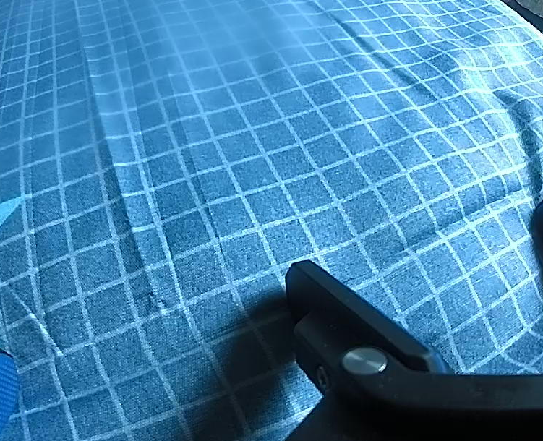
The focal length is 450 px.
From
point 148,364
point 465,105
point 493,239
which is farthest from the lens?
point 465,105

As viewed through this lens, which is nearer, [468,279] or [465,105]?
[468,279]

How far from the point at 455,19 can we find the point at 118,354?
1.109ft

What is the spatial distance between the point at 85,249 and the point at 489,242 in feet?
0.563

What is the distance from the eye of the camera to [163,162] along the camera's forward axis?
0.193 metres

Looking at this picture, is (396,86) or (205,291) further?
(396,86)

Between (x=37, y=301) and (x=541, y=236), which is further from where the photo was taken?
(x=541, y=236)

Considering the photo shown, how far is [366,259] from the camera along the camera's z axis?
0.173m

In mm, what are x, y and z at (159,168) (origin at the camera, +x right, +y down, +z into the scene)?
(-48, -23, 191)

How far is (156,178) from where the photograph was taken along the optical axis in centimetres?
18.8

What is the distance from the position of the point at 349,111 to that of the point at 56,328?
171mm

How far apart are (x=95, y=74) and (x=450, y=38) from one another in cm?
24.3

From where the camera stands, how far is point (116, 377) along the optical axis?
0.449 ft

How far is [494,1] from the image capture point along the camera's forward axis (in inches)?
13.87

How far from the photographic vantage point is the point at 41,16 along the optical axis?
27.5 cm

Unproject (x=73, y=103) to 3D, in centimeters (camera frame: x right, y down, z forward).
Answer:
(-10.1, -6.4, 21.5)

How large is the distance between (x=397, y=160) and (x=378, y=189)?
2.3cm

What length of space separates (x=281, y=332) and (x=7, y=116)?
0.598ft

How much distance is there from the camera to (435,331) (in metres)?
0.157

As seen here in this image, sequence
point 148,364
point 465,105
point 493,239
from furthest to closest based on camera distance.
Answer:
point 465,105, point 493,239, point 148,364

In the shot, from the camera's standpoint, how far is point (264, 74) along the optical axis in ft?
0.780

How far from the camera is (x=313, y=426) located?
0.078m

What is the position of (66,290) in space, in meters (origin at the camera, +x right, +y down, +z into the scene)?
(-0.076, 0.026, 0.152)
